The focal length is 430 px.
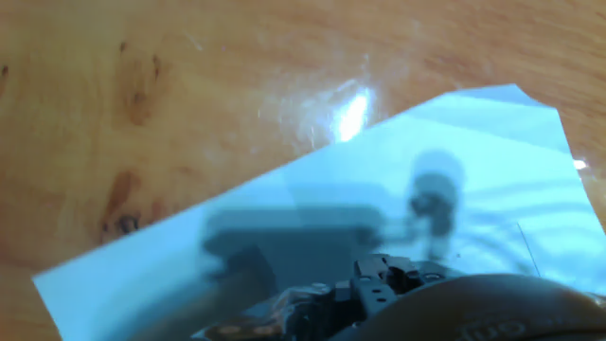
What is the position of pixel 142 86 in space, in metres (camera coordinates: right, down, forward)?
(-0.093, -0.048, 0.240)

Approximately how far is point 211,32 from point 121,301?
0.157 meters

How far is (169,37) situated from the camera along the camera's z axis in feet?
0.789

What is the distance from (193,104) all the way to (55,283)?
0.124 m

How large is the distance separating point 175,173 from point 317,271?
97 mm

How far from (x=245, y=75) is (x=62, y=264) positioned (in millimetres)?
146

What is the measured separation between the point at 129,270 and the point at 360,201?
0.134m

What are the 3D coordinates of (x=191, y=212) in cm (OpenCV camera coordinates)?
(-6.6, 2.2, 23.9)

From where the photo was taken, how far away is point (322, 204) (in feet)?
0.794

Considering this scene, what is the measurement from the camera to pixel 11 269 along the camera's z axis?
237 millimetres

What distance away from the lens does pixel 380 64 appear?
246 mm

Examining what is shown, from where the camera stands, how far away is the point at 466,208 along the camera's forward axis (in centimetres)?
24.5

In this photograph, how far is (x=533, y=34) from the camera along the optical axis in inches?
9.81

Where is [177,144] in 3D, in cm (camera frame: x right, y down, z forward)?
(-7.4, -1.6, 24.1)

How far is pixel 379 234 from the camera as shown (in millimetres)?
243

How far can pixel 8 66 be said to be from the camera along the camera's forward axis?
0.237m

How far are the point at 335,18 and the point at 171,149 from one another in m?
0.118

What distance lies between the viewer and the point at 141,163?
240 mm
